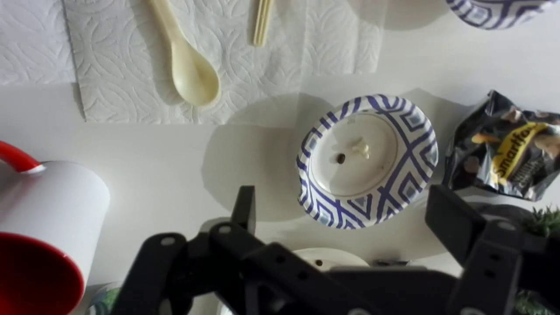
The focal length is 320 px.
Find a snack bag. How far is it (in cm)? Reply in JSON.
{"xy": [502, 159], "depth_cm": 36.2}
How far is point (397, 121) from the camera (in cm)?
32.3
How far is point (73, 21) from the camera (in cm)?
24.0
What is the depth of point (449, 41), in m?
0.311
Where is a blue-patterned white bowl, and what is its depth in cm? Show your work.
Pixel: (348, 201)
Opposite edges: (298, 171), (437, 151)
Apparent size = √((437 - 298)² + (171 - 151)²) = 140 px
Physical size ≈ 14.3 cm
Depth = focal length · physical size / apparent size = 320 · 14.3 / 140 = 32.7 cm
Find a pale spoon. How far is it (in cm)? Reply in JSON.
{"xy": [193, 71], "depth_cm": 27.3}
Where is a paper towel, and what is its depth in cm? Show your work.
Pixel: (121, 53)
Opposite edges: (76, 63), (376, 63)
Apparent size = 376 - 76 = 300 px
Physical size ≈ 25.7 cm
Depth = focal length · physical size / apparent size = 320 · 25.7 / 300 = 27.4 cm
